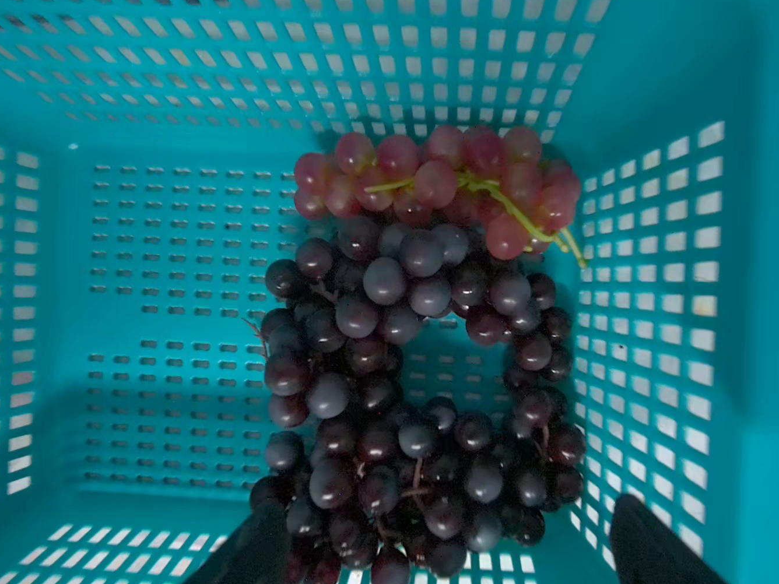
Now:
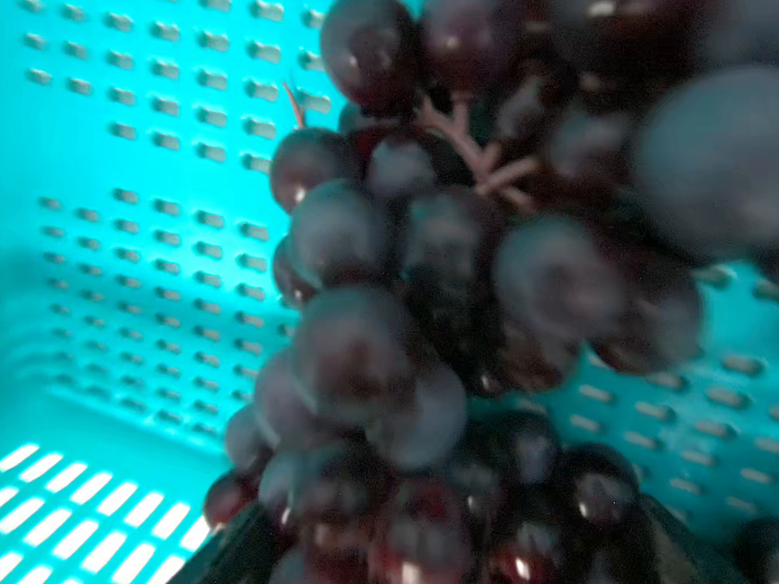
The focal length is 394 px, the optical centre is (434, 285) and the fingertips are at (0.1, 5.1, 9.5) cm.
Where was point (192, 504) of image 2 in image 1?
[190, 531]
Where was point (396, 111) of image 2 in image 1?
[302, 294]
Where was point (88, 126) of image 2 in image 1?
[127, 311]
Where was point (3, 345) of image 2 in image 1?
[51, 457]
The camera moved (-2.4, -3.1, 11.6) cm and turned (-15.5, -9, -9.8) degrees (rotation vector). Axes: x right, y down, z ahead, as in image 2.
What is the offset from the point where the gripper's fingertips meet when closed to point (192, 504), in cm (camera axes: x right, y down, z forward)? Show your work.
In image 1: (190, 531)
Lens distortion: small
Without the rotation = (190, 531) rotated by (15.5, 9, 9.8) degrees = (265, 358)
Shift in y = 358 - 504 = -146 px
Pixels from centre = 358 - 285 = 73 px
Depth = (focal length · move down - pixels from centre · move ahead) / shift = (394 · (-3.1) - 73 · 11.6) / (-146) = (-1221.4 - 846.8) / (-146) = -2068.2 / (-146) = 14.2 cm
Right of the camera ≈ -8.8 cm
Down from the camera ≈ 7.4 cm
Offset = (right, down, depth) - fingertips = (-8.8, 7.4, 14.2) - (0.1, 5.1, 9.5) = (-8.9, 2.3, 4.7) cm
Between the fingers? no
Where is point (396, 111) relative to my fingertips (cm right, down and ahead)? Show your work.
In image 1: (302, 294)
Lens distortion: small, but non-square pixels can throw off triangulation
Depth by eye ≈ 7.9 cm
Right of the camera ≈ -0.8 cm
Down from the camera ≈ -3.3 cm
Offset = (right, down, depth) - fingertips = (-0.8, -3.3, 7.9) - (0.1, 5.1, 9.5) = (-0.9, -8.4, -1.6) cm
Between the fingers? no
